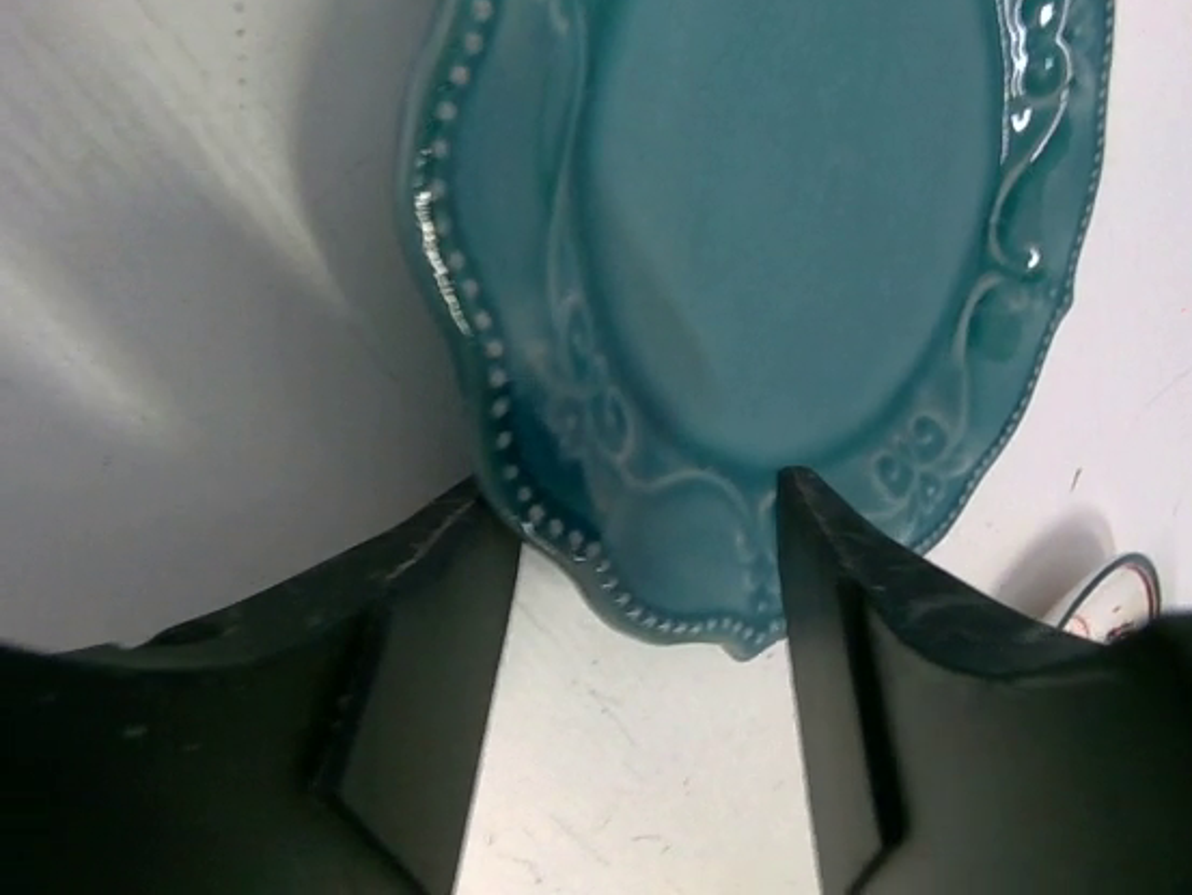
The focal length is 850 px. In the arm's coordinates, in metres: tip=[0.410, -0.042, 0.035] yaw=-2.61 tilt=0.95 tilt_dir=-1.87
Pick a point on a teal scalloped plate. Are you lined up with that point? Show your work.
Teal scalloped plate: at (755, 134)
Spot straight below the gripper: (633, 477)
Error right in the image ≈ 0.038 m
Error up in the image ≈ 0.058 m
Image right, in the arm's axes = (cos(yaw), sin(yaw)) = (cos(-2.61), sin(-2.61)) = (-0.862, -0.507)
Image up, in the arm's axes = (-sin(yaw), cos(yaw)) = (0.507, -0.862)
Move = error right · image right + error up · image up = 0.038 · (-0.862, -0.507) + 0.058 · (0.507, -0.862) = (-0.003, -0.069) m
New position = tip + move = (0.410, -0.042) + (-0.003, -0.069) = (0.407, -0.111) m
Length of the move = √((-0.003)² + (-0.069)²) = 0.069 m
Lined up (within 0.02 m)? 0.069 ≥ 0.02, so no
